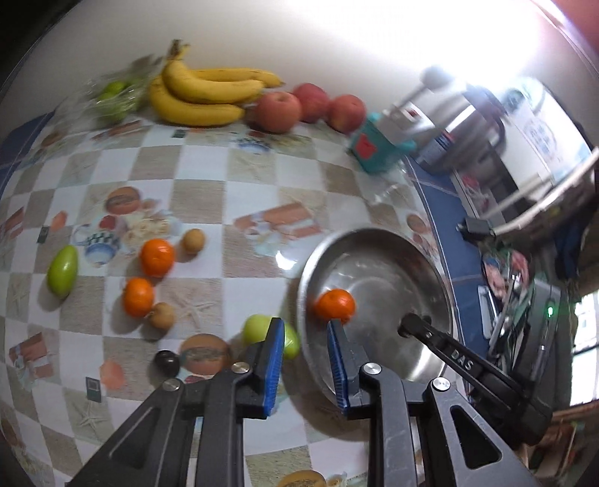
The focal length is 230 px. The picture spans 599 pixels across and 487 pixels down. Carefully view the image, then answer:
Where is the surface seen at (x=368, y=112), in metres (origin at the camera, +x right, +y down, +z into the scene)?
(0.148, -0.347, 0.429)

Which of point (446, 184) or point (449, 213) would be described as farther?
point (446, 184)

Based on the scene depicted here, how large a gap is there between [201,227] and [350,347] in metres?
0.204

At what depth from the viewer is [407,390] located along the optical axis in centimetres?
6.8

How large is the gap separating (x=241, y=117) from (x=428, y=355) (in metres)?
0.465

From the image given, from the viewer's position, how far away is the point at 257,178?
10.92 inches

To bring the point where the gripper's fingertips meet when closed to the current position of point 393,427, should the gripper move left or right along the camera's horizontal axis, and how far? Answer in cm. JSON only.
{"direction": "right", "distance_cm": 2.5}

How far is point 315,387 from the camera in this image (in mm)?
213

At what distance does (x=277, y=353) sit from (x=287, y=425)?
0.158 m

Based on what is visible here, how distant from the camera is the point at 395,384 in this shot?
67 millimetres

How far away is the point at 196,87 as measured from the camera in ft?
0.748

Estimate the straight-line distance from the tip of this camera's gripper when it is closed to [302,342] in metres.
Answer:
0.073

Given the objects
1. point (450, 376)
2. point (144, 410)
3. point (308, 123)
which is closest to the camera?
point (144, 410)

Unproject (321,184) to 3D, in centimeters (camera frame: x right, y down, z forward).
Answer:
(2.6, -11.2, 31.1)

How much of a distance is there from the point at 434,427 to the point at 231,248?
0.754ft

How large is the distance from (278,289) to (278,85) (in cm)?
33.3

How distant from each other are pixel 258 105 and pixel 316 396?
39.0cm

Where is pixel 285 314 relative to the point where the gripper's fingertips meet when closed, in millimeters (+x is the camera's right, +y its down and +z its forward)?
(-18, 18, 101)

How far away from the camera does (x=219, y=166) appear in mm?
263

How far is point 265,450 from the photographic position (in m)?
0.169

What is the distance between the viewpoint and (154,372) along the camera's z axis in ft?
0.534

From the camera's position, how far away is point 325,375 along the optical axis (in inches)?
8.41

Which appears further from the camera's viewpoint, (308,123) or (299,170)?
(308,123)

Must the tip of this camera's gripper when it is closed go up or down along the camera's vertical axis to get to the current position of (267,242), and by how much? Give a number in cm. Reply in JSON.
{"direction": "up", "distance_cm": 5.8}

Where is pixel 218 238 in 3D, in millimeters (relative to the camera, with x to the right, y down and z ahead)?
(-91, -27, 233)

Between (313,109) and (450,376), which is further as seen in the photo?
(313,109)

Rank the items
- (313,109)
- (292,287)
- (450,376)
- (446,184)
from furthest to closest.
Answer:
(446,184) → (313,109) → (450,376) → (292,287)
